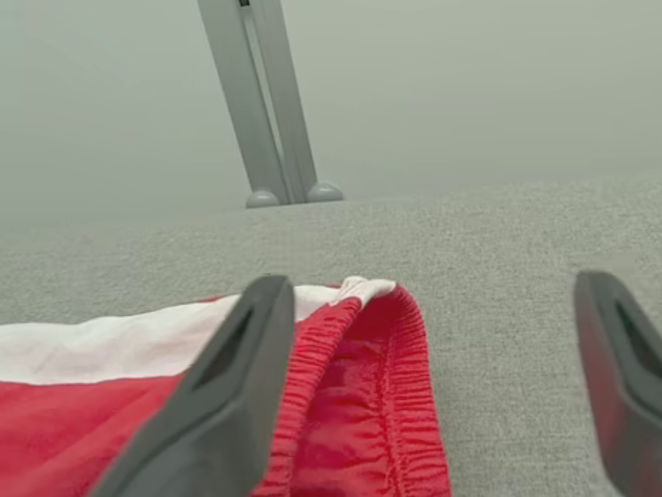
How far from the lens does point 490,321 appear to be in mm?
311

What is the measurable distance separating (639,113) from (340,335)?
1.876 ft

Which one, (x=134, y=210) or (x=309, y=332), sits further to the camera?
(x=134, y=210)

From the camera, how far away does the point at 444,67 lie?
2.266 feet

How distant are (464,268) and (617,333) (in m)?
0.27

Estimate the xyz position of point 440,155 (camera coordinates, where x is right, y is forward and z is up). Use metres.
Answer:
(0.116, 0.744, 0.099)

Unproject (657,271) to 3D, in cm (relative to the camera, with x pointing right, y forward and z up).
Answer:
(15.6, 32.4, -1.1)

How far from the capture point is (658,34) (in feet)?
2.11

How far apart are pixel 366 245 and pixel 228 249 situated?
0.08m

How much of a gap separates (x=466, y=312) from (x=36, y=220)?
2.215ft

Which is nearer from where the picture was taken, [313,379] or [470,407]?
[313,379]

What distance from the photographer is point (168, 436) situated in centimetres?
8.0

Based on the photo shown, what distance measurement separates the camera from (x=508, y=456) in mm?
247

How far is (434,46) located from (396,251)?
14.38 inches

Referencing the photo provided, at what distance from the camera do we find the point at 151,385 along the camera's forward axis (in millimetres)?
272

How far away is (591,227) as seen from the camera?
0.37 m

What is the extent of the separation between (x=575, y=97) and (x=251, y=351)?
667 millimetres

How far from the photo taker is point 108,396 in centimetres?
27.1

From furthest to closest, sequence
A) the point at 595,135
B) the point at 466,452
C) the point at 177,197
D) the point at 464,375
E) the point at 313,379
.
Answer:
the point at 177,197 > the point at 595,135 > the point at 464,375 > the point at 466,452 > the point at 313,379

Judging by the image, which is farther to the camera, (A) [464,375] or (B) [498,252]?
(B) [498,252]

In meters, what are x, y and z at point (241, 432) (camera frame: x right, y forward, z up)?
(-0.011, 0.085, -0.022)

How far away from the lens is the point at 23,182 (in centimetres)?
83.2

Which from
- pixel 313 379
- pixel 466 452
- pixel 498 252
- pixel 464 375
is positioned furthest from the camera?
pixel 498 252
